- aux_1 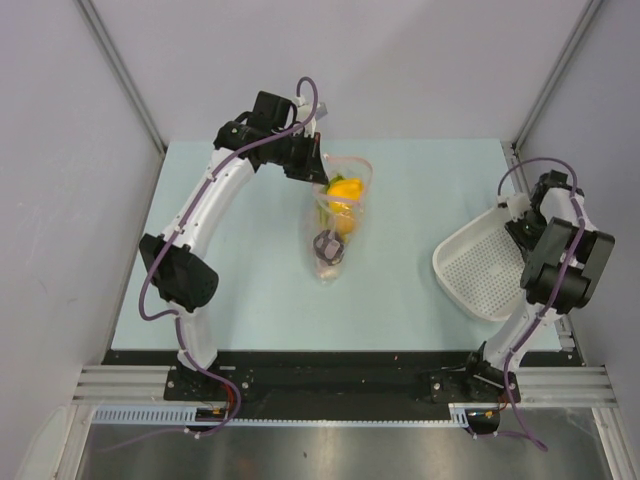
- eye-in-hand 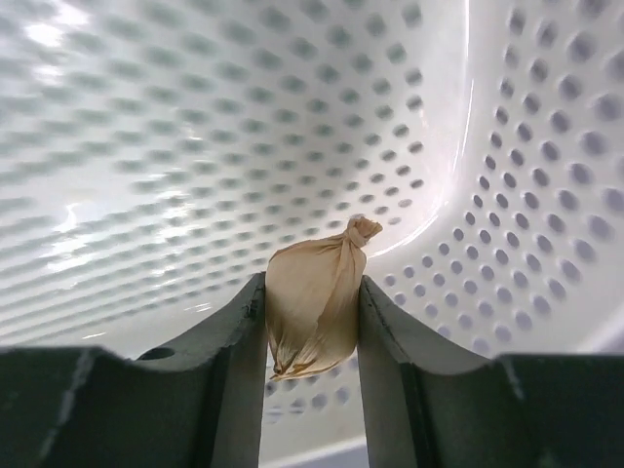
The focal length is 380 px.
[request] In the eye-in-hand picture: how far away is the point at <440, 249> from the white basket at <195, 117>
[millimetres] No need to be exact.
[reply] About 124mm.
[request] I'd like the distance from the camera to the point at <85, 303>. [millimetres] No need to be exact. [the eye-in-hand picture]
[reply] About 193mm.
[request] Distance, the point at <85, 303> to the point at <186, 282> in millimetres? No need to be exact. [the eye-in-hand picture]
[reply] About 53mm.
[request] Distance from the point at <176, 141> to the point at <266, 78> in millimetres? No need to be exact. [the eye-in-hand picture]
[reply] About 39mm.
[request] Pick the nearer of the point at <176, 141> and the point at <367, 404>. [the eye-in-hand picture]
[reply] The point at <367, 404>.
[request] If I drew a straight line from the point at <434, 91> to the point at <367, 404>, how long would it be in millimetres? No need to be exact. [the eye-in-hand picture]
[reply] About 109mm.
